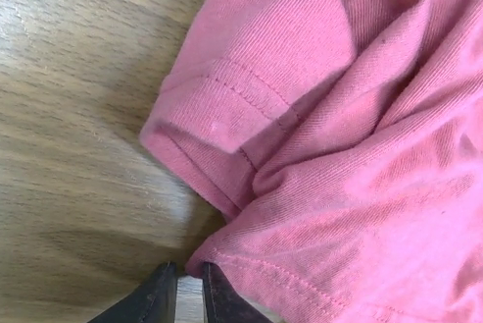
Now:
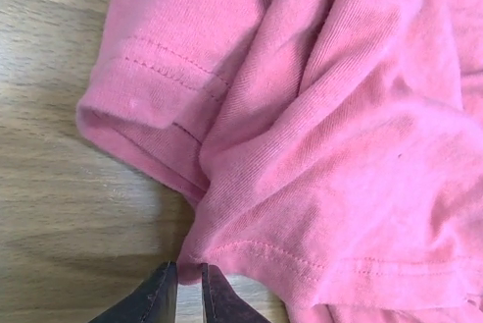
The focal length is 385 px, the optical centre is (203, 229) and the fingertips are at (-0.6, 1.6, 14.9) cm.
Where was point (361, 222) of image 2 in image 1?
[392, 271]
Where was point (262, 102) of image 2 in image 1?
[331, 141]
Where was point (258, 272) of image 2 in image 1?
[272, 300]
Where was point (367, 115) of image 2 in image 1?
[433, 171]
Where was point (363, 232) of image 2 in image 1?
[392, 281]
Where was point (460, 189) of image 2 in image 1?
out of view
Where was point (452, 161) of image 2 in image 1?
out of view
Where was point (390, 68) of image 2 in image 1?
[460, 128]
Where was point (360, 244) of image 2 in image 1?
[385, 292]
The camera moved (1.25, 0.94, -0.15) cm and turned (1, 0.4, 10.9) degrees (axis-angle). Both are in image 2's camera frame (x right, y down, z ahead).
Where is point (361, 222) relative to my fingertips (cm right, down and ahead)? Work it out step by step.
Same point in image 1: (392, 271)
Lens distortion: small
With the camera's turn undone = (392, 271) rotated by (-1, -0.4, -10.9) degrees = (394, 241)
Disparity in x = 394 - 361 = 33 px
Pixels from centre = 394 - 203 = 191 px
Depth = (focal length * move right - pixels from centre * move ahead) / disparity = (385 * 1.25 - 191 * (-0.15)) / 33 = (481.25 - (-28.65)) / 33 = 509.9 / 33 = 15.5 cm
Right of the camera = (x - centre x) * depth / focal length = (361 - 203) * 15.5 / 385 = 6.4 cm
Down from the camera = (y - centre y) * depth / focal length = (222 - 229) * 15.5 / 385 = -0.3 cm
From the fingertips = (right, down, depth) - fingertips = (6.4, -0.3, 15.5) - (-0.6, 1.6, 14.9) = (7.0, -1.9, 0.6) cm
Between the fingers? no
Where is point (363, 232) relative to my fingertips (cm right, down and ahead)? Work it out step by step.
Same point in image 1: (392, 281)
Lens distortion: small
With the camera's turn undone = (392, 281) rotated by (-1, -0.4, -10.9) degrees = (396, 251)
Disparity in x = 396 - 363 = 33 px
Pixels from centre = 396 - 203 = 193 px
Depth = (focal length * move right - pixels from centre * move ahead) / disparity = (385 * 1.25 - 193 * (-0.15)) / 33 = (481.25 - (-28.95)) / 33 = 510.2 / 33 = 15.5 cm
Right of the camera = (x - centre x) * depth / focal length = (363 - 203) * 15.5 / 385 = 6.4 cm
Down from the camera = (y - centre y) * depth / focal length = (232 - 229) * 15.5 / 385 = 0.1 cm
From the fingertips = (right, down, depth) - fingertips = (6.4, 0.1, 15.5) - (-0.6, 1.6, 14.9) = (7.0, -1.5, 0.6) cm
Between the fingers? no
